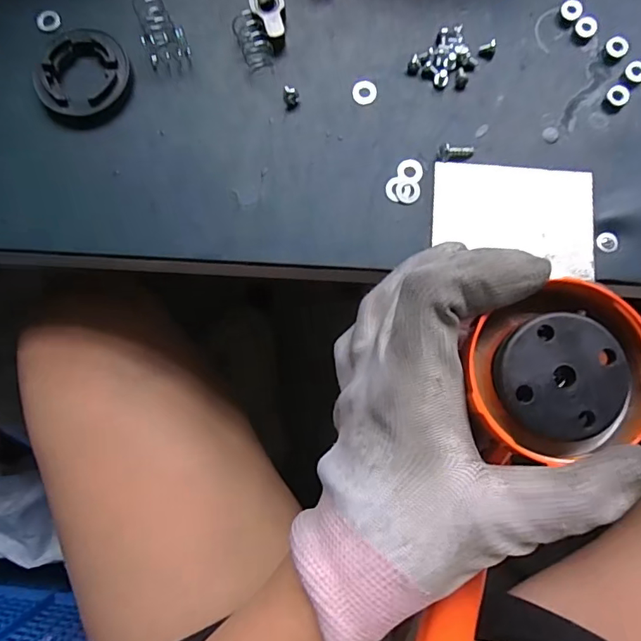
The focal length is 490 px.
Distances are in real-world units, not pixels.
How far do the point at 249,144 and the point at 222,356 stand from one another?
1.618 feet

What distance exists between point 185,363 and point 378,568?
8.19 inches

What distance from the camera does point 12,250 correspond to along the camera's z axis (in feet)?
0.79

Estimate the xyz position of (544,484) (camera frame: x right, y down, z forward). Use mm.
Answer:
(72, 52, 156)

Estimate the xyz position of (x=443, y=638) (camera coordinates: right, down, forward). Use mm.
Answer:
(46, 119, 184)

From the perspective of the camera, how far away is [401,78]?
247 millimetres

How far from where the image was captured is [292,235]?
23.6 centimetres

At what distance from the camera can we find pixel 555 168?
0.24 meters

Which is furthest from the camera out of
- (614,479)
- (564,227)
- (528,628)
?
(528,628)

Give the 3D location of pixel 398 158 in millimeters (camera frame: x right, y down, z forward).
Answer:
(38, -80, 240)

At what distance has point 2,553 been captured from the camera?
58.1 cm

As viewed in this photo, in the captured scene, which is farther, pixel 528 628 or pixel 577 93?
pixel 528 628

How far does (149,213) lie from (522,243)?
17.9 cm

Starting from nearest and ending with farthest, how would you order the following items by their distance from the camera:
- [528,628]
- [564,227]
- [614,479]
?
[614,479]
[564,227]
[528,628]

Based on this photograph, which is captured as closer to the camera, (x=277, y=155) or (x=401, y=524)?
(x=401, y=524)

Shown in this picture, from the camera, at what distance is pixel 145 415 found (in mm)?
301

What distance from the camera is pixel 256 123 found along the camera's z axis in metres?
0.25

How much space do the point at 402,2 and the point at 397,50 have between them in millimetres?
28

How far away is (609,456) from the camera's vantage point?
5.97 inches

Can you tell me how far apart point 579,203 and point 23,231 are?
269 mm

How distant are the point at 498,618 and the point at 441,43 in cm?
37.8

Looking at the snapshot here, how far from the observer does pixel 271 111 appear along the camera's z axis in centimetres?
24.7

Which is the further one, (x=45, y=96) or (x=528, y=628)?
(x=528, y=628)
